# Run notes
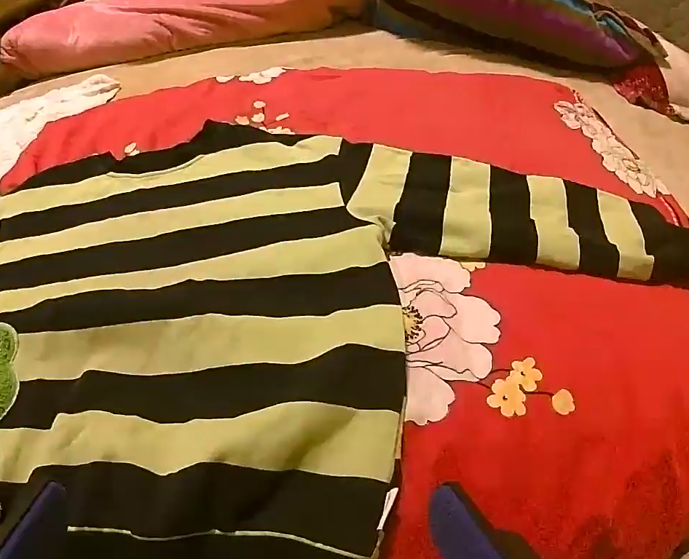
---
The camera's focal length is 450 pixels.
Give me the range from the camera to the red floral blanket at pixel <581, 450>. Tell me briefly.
It's 9.6in away.
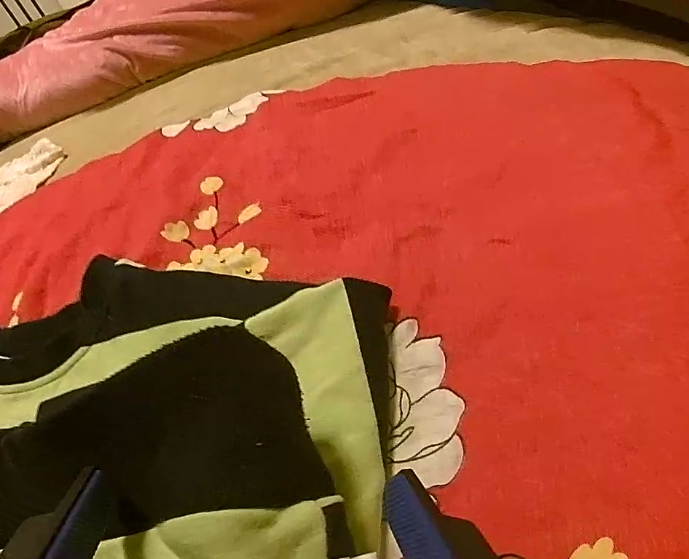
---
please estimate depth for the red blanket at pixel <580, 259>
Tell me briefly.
Close to 7.6in.
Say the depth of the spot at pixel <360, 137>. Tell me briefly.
Approximately 11.3in.
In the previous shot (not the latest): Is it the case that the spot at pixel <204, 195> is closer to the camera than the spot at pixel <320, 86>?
yes
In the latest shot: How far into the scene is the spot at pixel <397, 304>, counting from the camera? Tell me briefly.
Roughly 7.8in from the viewpoint.
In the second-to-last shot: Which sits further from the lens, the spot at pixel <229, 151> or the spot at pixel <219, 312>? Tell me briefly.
The spot at pixel <229, 151> lies farther out.
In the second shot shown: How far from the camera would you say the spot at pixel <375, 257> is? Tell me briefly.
I'd estimate 8.6in.
